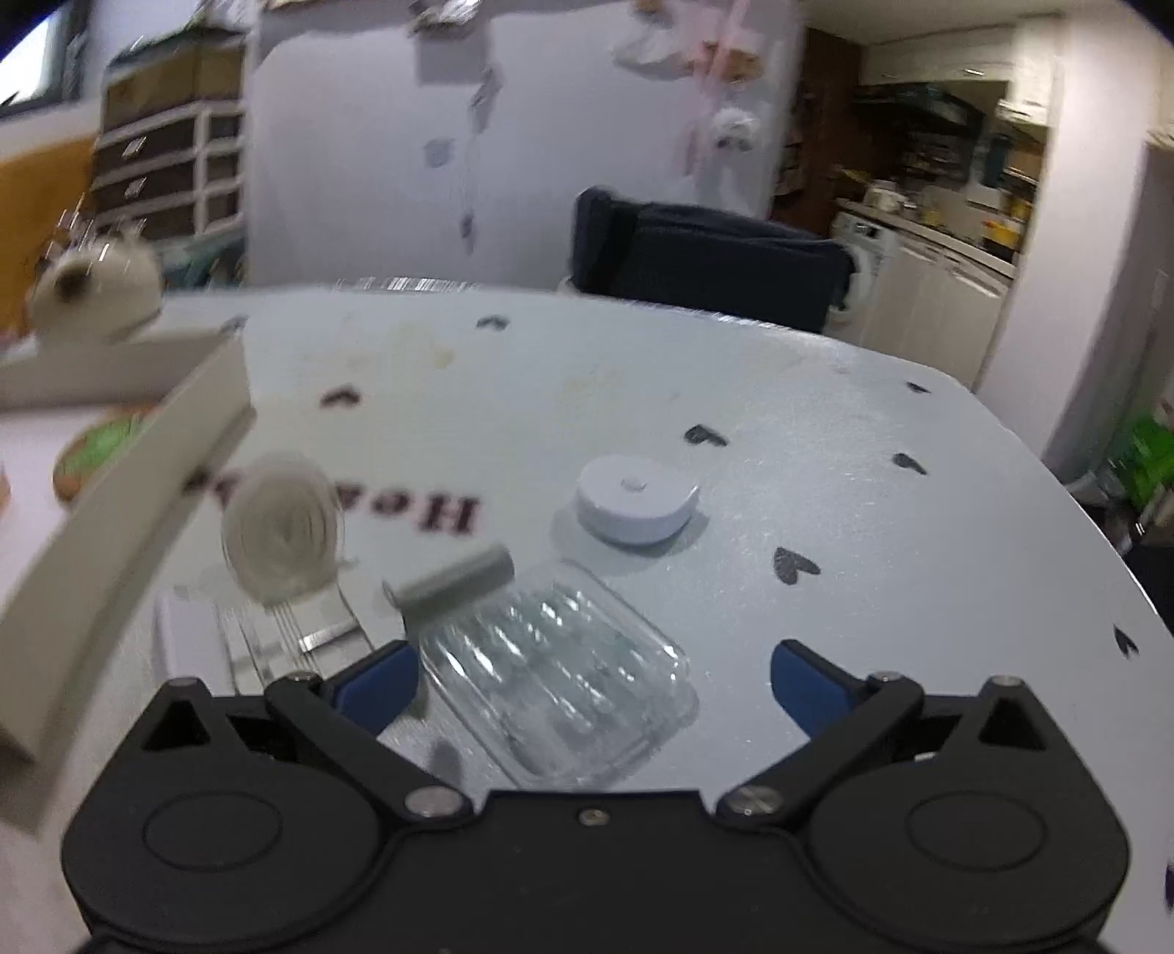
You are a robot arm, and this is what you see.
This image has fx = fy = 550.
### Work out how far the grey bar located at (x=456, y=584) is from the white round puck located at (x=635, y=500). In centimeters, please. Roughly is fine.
Roughly 9 cm

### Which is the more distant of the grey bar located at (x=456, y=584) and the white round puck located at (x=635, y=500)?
The white round puck

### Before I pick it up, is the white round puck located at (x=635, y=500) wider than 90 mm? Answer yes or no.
No

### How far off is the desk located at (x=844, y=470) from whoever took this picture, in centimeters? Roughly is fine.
Roughly 33 cm

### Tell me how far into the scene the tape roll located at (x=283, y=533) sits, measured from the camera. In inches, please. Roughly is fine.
Roughly 7 in

